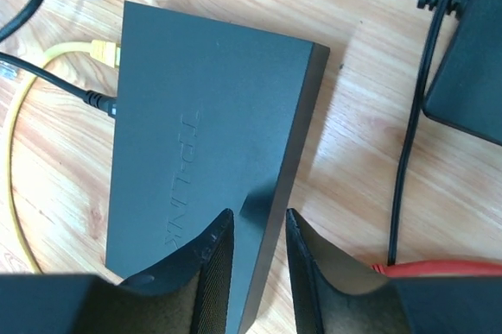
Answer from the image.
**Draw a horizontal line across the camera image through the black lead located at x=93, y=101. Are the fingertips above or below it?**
below

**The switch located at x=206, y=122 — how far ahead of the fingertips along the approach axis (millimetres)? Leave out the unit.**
35

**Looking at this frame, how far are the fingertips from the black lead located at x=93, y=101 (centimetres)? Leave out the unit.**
12.5

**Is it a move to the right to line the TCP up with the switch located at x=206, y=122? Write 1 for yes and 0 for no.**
0

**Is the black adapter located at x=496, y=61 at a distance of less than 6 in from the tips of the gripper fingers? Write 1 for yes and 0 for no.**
1

